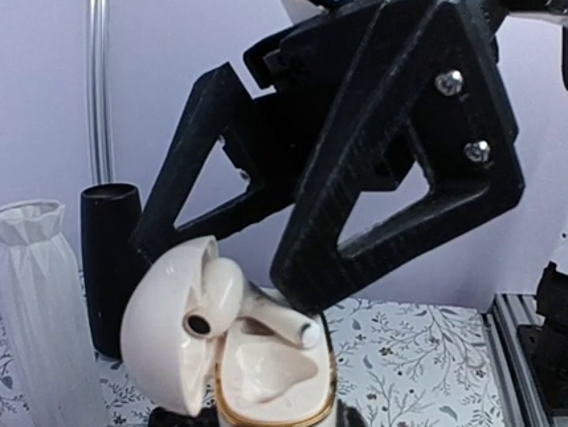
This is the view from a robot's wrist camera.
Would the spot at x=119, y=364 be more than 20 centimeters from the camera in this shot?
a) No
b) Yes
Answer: b
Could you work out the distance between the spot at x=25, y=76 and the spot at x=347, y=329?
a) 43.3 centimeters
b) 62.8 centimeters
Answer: b
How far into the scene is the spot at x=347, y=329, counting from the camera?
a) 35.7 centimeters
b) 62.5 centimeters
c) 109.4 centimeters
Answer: b
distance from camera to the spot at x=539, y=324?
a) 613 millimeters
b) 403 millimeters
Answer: a
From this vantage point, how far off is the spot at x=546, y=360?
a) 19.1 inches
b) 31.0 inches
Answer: a
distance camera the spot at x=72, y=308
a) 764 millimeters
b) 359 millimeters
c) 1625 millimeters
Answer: b
